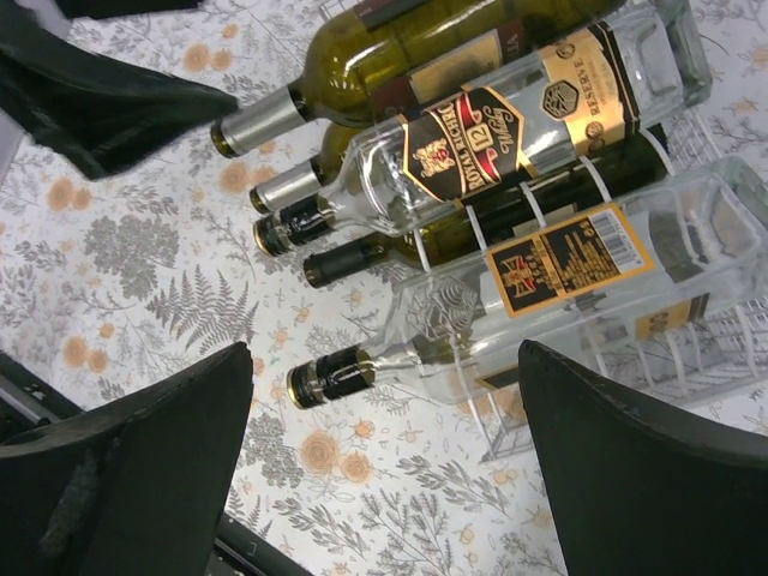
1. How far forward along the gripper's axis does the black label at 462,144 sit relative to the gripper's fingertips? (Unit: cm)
15.3 centimetres
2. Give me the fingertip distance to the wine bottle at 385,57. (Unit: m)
0.217 metres
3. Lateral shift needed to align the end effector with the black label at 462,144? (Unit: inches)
right: 1.7 inches
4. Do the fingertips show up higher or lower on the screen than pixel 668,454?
higher
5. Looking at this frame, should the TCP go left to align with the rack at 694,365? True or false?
false
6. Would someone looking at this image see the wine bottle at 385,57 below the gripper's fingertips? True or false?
false
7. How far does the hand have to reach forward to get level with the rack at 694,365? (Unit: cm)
12.3 centimetres
